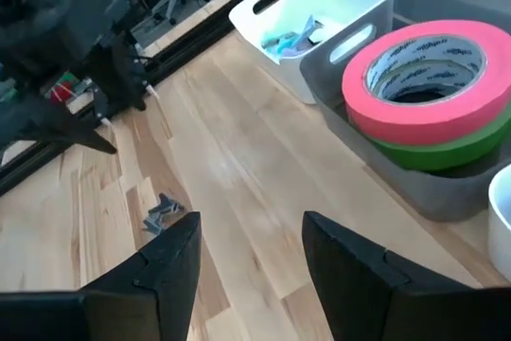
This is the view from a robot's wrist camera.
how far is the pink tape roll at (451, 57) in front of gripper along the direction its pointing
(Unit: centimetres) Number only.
18.1
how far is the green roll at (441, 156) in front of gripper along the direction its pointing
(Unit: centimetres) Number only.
12.4
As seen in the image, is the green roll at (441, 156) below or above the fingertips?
above
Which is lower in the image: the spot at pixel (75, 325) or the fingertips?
the spot at pixel (75, 325)
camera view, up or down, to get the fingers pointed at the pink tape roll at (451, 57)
up
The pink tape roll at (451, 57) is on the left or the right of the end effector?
right
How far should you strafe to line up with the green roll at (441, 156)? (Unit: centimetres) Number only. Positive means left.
-15.2
